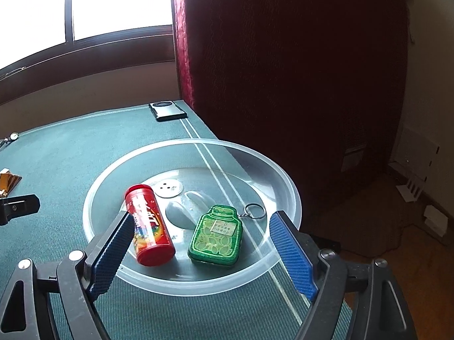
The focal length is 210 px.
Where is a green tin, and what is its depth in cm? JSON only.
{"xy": [217, 236], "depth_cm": 17.0}
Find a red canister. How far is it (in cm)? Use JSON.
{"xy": [149, 224], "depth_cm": 17.2}
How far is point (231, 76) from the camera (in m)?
0.553
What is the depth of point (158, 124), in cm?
45.8
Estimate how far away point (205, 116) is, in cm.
58.7
